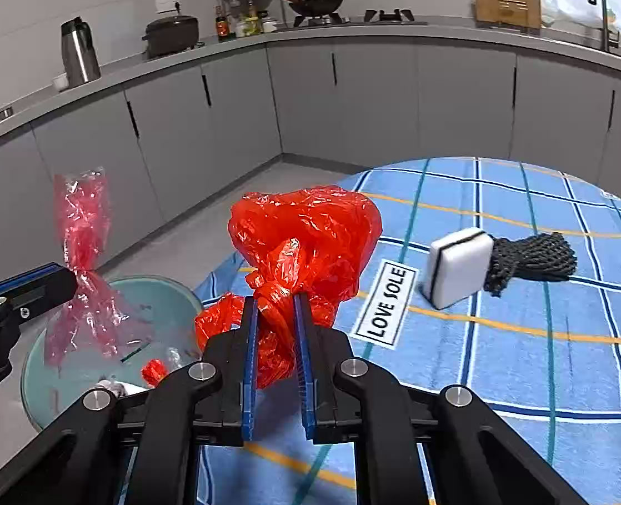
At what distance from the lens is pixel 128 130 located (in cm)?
111.8

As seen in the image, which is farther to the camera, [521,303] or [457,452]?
[521,303]

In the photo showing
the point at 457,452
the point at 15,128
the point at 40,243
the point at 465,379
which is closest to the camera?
the point at 457,452

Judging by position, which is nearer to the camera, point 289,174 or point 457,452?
point 457,452

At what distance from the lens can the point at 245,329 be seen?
0.10 meters

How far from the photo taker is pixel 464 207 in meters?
0.39

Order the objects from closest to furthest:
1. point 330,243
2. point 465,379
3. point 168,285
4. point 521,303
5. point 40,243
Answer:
point 330,243
point 465,379
point 521,303
point 168,285
point 40,243

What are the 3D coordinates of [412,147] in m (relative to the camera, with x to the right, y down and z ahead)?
(0.472, -0.464, 1.458)

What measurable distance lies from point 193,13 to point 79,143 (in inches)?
50.85

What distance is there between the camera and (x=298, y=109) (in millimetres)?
1690

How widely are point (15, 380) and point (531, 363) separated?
1.39 m

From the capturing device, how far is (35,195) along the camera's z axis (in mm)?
884

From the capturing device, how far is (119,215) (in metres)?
1.21

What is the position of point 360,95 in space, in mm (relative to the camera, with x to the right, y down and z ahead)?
(246, -710, 1447)

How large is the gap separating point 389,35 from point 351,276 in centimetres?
141.5

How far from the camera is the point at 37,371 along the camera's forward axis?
0.26 meters

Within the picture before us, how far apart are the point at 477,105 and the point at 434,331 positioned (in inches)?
49.14

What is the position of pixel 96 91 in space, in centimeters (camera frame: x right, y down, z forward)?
(-74.5, -55.9, 93.5)

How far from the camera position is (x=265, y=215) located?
13.8 cm

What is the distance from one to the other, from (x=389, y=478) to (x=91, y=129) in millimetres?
1312

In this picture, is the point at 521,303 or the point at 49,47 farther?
the point at 49,47

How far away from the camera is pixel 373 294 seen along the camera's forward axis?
0.967 feet

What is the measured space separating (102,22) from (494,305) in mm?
1979
